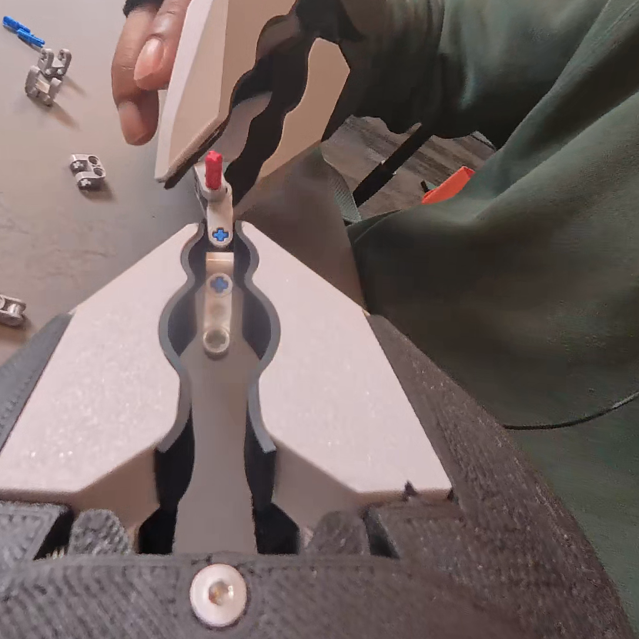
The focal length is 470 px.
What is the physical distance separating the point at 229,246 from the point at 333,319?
49mm

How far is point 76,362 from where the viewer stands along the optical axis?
0.256 feet

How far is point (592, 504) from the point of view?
0.241 meters

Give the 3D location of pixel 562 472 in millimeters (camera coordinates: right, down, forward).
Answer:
(104, 67, 249)

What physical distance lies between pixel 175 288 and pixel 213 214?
4.4cm

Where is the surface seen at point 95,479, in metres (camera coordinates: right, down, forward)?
(-0.031, 0.022, 0.063)

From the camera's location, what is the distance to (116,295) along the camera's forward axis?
0.094 m

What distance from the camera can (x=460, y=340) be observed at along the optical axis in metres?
0.293

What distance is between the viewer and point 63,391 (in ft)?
0.239

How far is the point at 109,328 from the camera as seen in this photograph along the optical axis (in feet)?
0.282

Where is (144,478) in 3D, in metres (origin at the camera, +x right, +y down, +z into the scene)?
(-0.026, 0.023, 0.067)

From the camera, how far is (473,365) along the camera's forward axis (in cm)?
28.5

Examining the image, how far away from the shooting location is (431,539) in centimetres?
6.6

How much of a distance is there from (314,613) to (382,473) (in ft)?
0.076

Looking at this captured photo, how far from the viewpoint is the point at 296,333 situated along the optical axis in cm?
9.3
